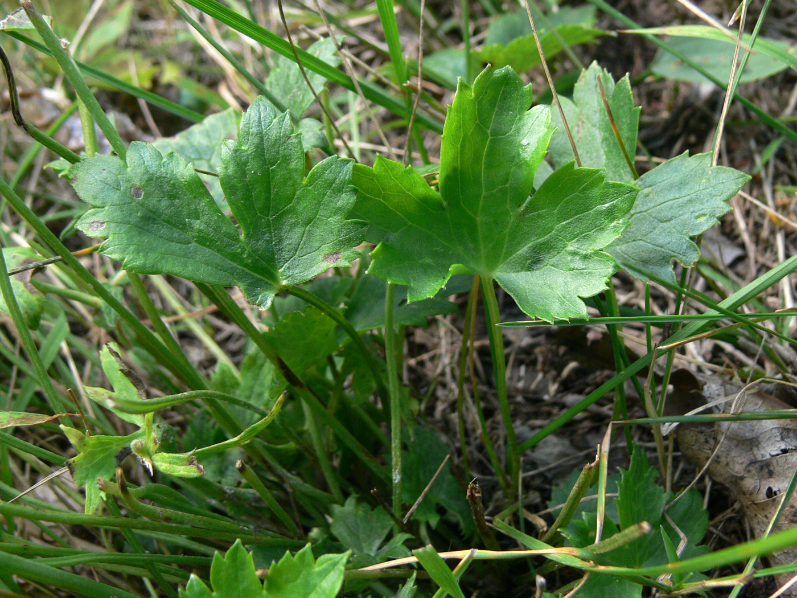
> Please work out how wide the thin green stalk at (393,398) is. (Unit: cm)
Somewhere near 0.2 cm.
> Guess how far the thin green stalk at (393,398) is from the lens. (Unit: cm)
The camera is 17.2 cm from the thin green stalk at (393,398).
